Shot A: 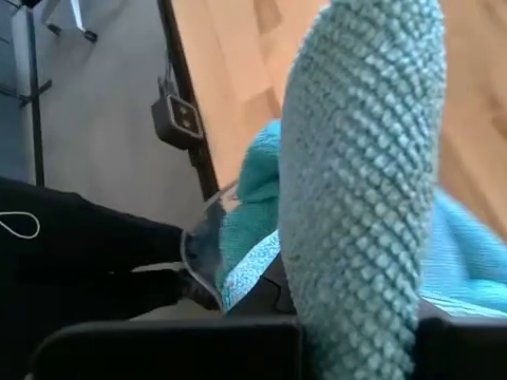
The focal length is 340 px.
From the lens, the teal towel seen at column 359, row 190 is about 5.7 cm away.
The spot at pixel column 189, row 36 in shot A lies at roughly 45.6 cm from the camera.
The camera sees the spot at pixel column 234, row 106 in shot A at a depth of 39.5 cm.
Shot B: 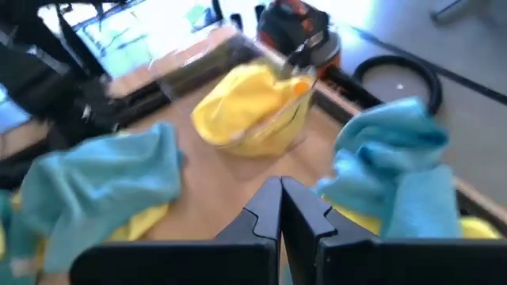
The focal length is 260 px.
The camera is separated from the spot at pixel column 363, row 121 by 33.1 cm.
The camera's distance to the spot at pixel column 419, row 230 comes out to 22.4 cm.
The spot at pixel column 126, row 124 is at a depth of 49.1 cm.
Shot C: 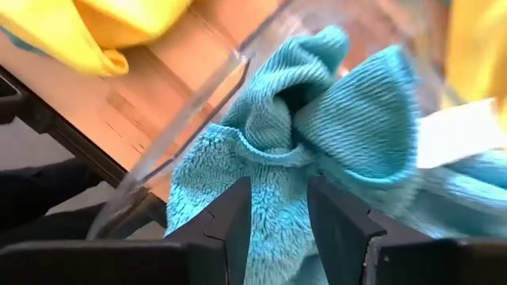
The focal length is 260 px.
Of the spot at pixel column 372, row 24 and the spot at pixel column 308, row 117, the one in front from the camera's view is the spot at pixel column 308, row 117.
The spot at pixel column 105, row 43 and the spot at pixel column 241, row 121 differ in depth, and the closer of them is the spot at pixel column 241, row 121.
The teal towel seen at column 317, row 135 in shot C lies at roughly 11.5 cm from the camera.
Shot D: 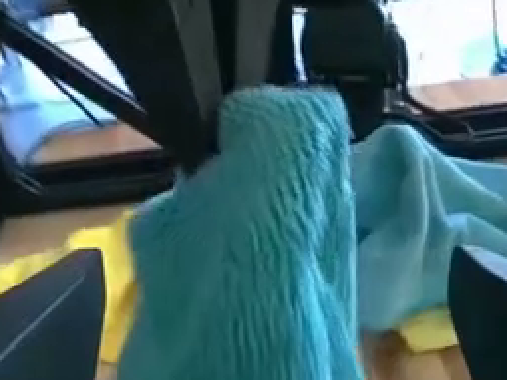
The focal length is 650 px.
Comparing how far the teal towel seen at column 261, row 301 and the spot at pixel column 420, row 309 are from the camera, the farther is the spot at pixel column 420, row 309.
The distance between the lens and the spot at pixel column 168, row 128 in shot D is 16.0 cm.
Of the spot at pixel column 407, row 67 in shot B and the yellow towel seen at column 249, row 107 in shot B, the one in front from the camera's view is the yellow towel seen at column 249, row 107 in shot B.
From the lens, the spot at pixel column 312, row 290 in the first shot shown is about 6.1 cm away.
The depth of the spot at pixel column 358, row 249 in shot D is 44.6 cm.
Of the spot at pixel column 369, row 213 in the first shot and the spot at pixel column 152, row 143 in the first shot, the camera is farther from the spot at pixel column 152, row 143 in the first shot.
